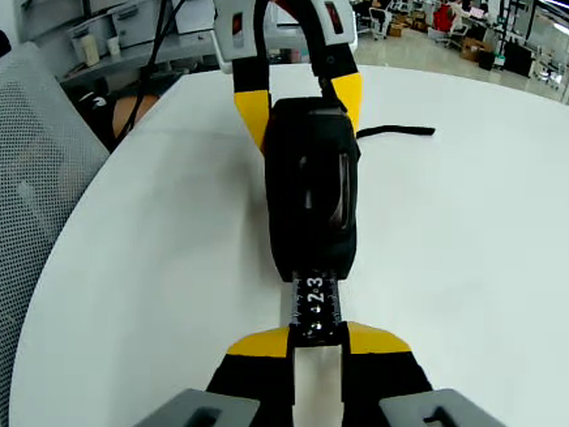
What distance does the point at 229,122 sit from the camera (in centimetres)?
30.2

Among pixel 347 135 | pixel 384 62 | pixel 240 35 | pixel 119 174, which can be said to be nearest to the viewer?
pixel 347 135

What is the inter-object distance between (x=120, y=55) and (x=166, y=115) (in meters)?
1.019

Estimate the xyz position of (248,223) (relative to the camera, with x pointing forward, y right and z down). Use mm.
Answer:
(196, -26, 8)

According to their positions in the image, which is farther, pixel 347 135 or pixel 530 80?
pixel 530 80

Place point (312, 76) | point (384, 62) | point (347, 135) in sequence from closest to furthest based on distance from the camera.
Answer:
point (347, 135), point (312, 76), point (384, 62)

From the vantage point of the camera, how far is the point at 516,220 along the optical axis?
0.177 metres

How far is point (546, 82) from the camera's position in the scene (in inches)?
108.60

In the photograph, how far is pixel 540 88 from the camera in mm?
2554

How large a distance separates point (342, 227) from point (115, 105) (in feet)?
3.569

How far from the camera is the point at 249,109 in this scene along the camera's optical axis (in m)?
0.158

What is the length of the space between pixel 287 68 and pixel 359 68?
0.410ft

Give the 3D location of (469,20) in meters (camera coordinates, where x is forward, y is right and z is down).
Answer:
(2.917, 2.915, -3.171)

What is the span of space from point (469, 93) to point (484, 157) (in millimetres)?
217

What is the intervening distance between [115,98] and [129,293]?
1093 millimetres

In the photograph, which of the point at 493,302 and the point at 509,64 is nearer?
the point at 493,302

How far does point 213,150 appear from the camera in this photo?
263mm

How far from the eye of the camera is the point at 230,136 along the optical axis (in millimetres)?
279

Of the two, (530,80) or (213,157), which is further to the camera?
(530,80)

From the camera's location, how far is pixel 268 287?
16.1cm

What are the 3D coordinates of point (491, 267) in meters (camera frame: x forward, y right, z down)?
(0.152, 0.143, 0.041)

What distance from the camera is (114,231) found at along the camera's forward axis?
197 millimetres

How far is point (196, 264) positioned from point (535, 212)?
0.293 m
